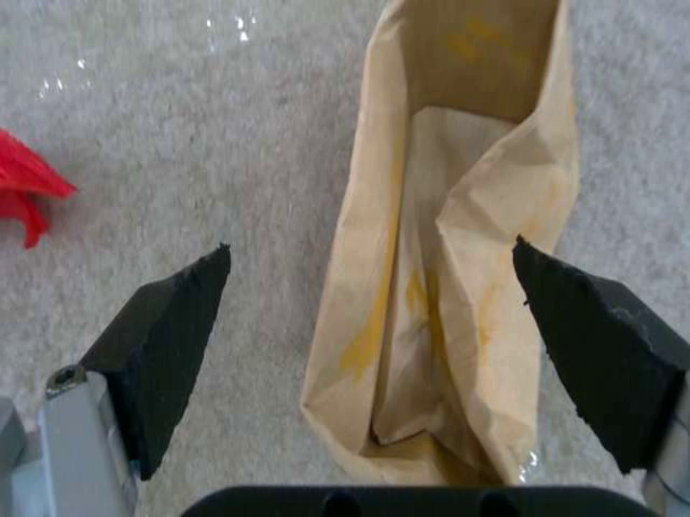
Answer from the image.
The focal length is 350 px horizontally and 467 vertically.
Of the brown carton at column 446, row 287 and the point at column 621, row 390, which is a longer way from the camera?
brown carton at column 446, row 287
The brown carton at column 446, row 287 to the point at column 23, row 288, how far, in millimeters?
237
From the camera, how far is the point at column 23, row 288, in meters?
0.200
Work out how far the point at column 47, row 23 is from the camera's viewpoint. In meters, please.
0.210
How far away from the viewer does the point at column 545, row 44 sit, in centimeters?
14.2
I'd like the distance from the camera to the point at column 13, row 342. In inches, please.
7.8
